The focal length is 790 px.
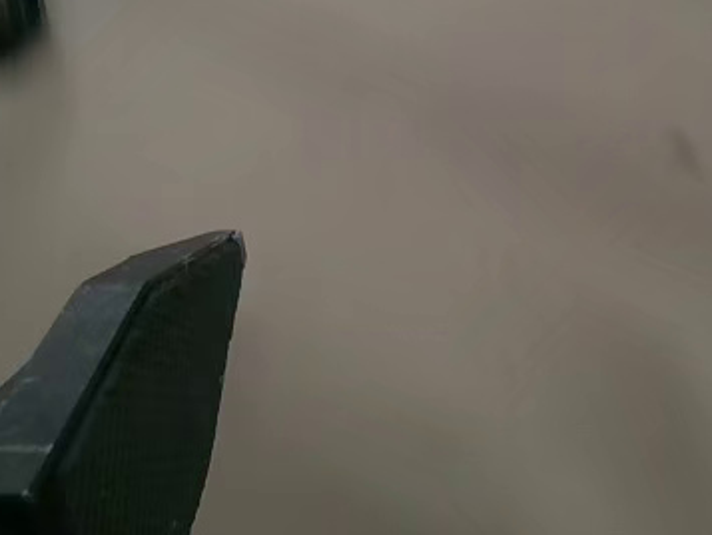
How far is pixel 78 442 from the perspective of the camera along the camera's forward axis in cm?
6.4

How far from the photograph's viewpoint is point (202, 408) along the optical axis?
0.088 meters

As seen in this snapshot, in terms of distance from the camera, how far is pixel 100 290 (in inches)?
3.01

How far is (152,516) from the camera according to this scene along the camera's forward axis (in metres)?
0.075

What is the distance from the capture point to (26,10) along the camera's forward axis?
0.593 ft

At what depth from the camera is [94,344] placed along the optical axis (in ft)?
0.230

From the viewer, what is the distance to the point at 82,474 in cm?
6.4

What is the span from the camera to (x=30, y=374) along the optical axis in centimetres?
6.9

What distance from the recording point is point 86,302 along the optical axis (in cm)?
7.5
